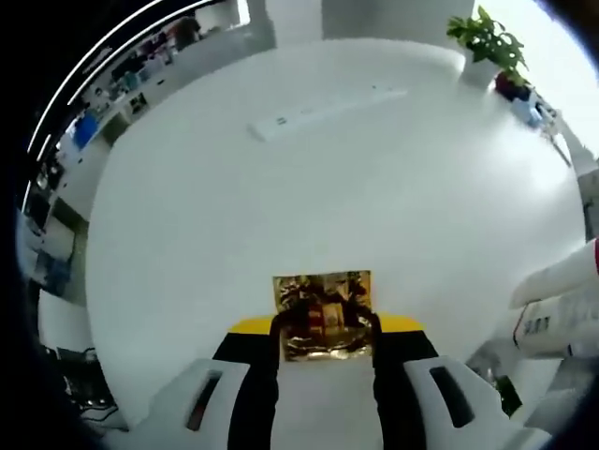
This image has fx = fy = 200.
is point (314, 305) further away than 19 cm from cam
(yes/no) no
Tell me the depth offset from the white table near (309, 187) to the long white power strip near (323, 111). It's 6 cm deeper.
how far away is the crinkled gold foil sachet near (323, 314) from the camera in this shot It's roughly 11 cm from the lens.
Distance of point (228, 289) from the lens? The depth is 16 cm.
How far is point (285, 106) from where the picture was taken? 27 cm or so.
